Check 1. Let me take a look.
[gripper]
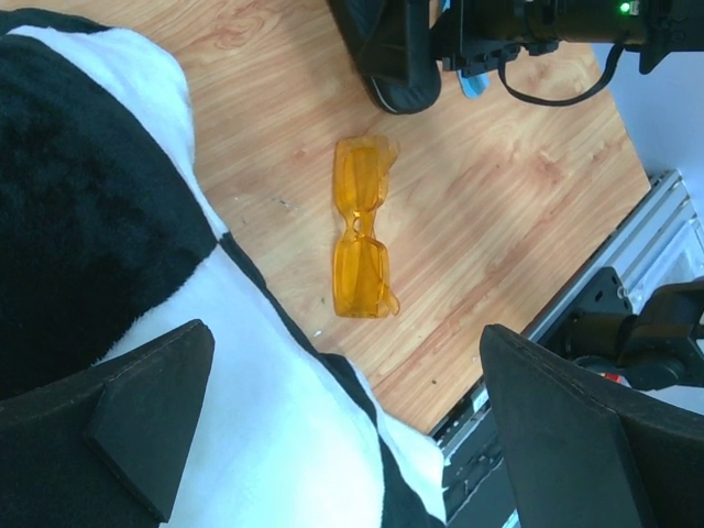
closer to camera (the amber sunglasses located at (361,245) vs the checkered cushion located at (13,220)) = The checkered cushion
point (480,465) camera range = 443 mm
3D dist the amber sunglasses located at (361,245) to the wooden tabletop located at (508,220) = 187 mm
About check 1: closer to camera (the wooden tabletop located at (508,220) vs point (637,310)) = The wooden tabletop located at (508,220)
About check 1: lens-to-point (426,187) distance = 433 mm
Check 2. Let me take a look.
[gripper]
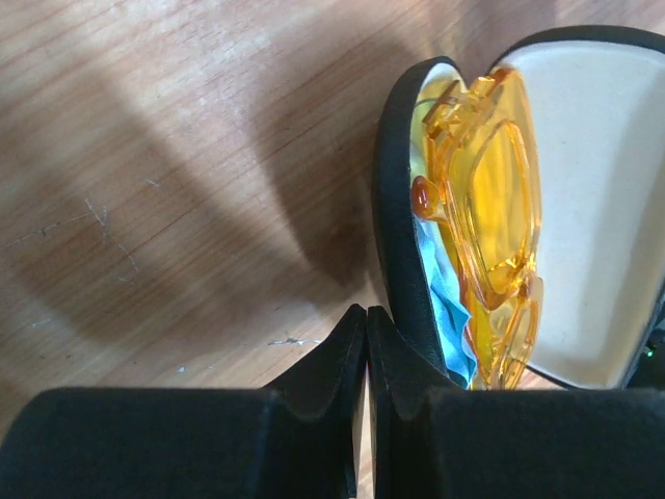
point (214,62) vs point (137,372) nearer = Point (214,62)
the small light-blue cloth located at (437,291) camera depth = 110 mm
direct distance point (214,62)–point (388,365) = 75 mm
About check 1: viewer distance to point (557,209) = 520 mm
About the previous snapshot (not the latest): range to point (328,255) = 380 mm
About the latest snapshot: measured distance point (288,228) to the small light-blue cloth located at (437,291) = 47 mm
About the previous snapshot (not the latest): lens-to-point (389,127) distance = 418 mm
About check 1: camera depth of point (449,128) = 450 mm
